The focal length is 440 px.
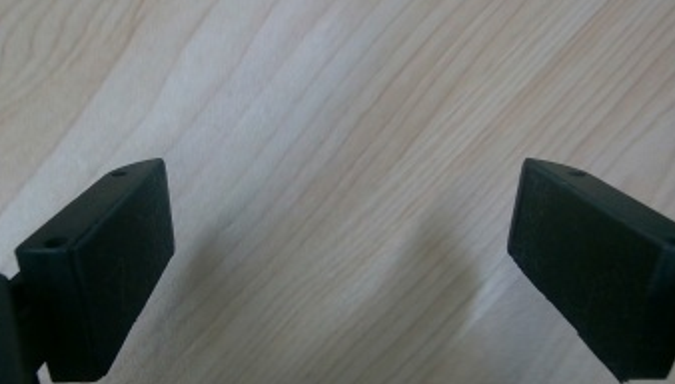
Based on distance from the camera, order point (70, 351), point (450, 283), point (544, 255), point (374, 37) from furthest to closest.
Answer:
1. point (374, 37)
2. point (450, 283)
3. point (544, 255)
4. point (70, 351)

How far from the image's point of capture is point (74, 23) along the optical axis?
12.5 centimetres

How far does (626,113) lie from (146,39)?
0.144 metres

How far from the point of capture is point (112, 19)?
0.414ft

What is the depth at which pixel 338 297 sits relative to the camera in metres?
0.109

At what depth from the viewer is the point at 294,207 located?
0.114 meters

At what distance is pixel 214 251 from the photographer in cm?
10.9

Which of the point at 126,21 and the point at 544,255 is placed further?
the point at 126,21

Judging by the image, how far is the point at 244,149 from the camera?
4.64 inches

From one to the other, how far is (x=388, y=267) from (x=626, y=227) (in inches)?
2.14

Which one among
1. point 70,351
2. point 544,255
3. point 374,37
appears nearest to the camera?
point 70,351

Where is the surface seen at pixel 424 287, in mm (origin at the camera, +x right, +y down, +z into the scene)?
(22, 24, 112)

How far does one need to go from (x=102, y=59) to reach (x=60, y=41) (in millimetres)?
14

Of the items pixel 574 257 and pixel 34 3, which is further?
pixel 34 3

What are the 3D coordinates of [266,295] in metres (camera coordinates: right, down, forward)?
(-0.018, 0.026, 0.107)

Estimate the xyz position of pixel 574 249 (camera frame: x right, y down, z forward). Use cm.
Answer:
(4.4, 1.1, 8.3)

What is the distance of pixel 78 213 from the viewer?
71mm

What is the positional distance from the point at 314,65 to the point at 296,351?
3.13 inches

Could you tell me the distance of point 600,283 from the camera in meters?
0.077

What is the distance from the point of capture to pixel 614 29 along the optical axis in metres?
0.143

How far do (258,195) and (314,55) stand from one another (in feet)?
0.151
